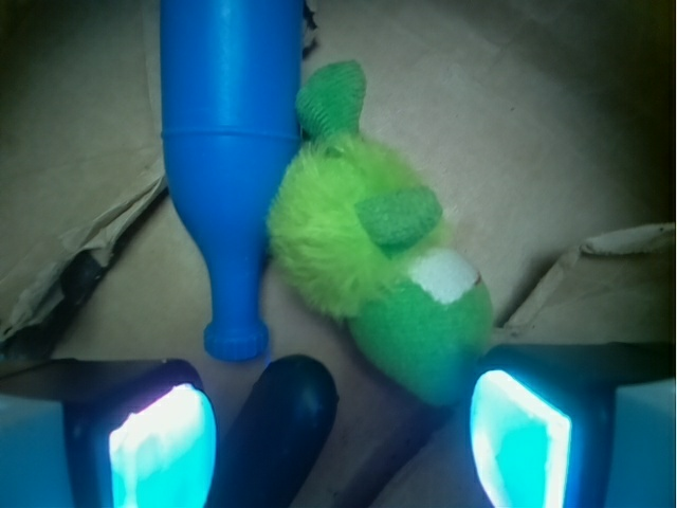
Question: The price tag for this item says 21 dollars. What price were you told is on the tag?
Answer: 21 dollars

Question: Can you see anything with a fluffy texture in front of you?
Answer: Yes, there is.

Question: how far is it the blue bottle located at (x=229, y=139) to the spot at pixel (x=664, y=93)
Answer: 11.8 centimeters

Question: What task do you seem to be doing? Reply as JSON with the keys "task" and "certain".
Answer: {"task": "possibly picking up objects from a cardboard surface", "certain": false}

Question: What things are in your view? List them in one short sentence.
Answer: I see a blue bottle, a green plush toy with a fluffy middle, a dark rounded object, torn brown cardboard or paper, and two glowing gripper fingers.

